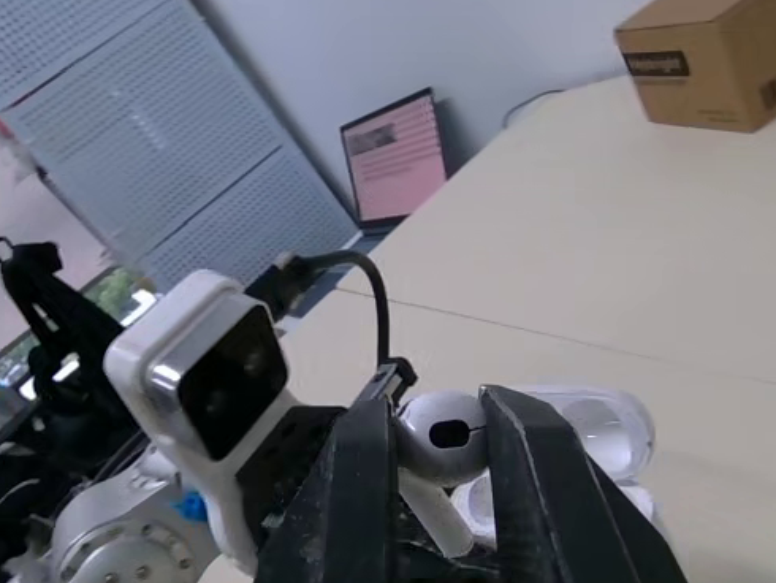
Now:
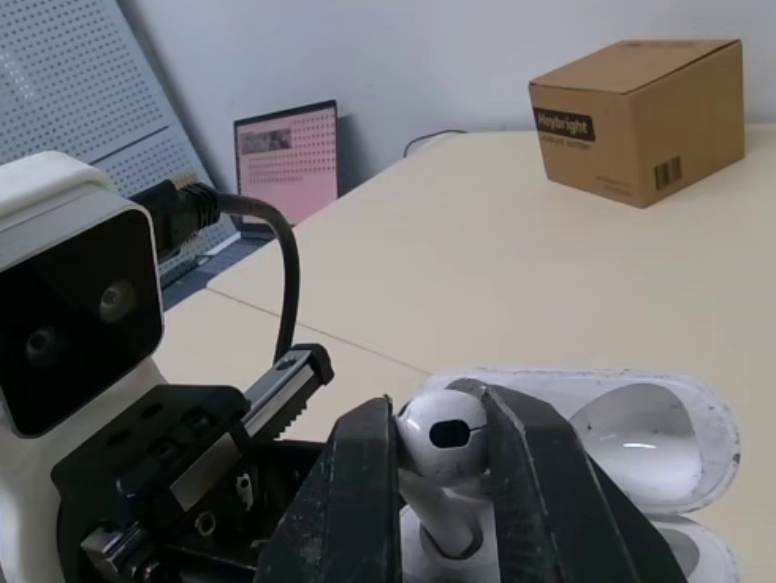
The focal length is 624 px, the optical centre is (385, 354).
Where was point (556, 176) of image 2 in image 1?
[656, 117]
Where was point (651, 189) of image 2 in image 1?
[760, 111]
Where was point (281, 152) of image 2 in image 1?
[387, 147]
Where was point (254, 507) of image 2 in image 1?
hidden
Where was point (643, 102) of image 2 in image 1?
[735, 23]
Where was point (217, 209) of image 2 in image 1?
moved
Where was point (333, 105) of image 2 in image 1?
[429, 92]
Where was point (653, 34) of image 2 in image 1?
out of view
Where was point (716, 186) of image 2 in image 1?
out of view
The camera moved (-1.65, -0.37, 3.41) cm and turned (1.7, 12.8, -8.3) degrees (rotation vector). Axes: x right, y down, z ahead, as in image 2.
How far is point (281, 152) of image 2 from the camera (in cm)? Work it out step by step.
Same point in image 1: (387, 147)
Lens distortion: small
Without the rotation = (387, 147) rotated by (-1.7, -12.8, 8.3) degrees = (276, 156)
Disparity in x = 276 - 281 = -5 px, too small to triangulate
Depth ~ 107.0 cm
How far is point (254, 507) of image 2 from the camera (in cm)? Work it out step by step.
Same point in image 1: hidden, so can't triangulate
Depth ~ 14.4 cm
